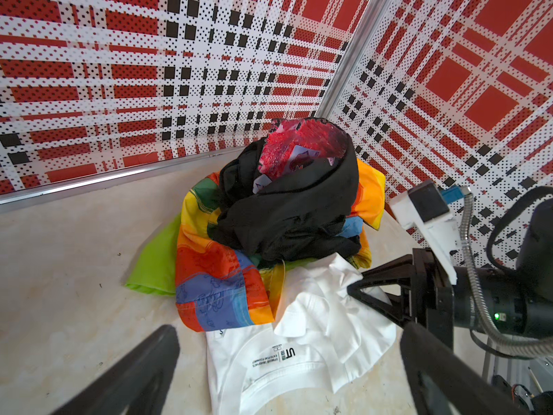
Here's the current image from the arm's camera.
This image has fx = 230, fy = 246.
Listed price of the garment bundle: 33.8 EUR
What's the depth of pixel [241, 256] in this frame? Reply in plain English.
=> The range from the camera to pixel [241, 256] is 0.327 m.
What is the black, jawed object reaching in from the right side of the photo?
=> It is a robot gripper on the end of an arm.
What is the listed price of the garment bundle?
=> 33.8 EUR
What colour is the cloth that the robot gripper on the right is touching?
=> The cloth at the gripper on the right is white.
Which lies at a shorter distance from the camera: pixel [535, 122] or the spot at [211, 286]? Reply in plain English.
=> Between the spot at [211, 286] and pixel [535, 122], the nearer to the camera turns out to be the spot at [211, 286].
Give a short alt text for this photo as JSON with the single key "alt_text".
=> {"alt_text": "A black robot gripper reaches towards a pile of colourful clothes on a pale surface beside patterned panels."}
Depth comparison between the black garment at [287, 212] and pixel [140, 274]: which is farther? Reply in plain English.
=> Depth comparison of the black garment at [287, 212] and pixel [140, 274]: the farther is pixel [140, 274].
